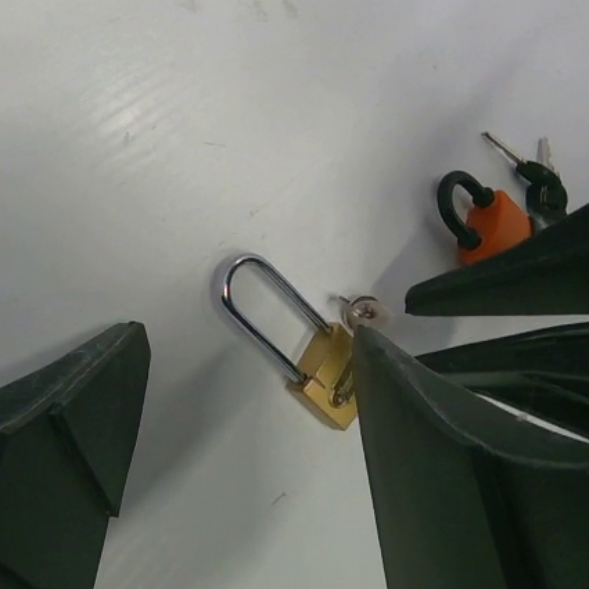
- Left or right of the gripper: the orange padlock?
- right
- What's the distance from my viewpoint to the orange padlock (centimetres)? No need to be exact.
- 25 centimeters
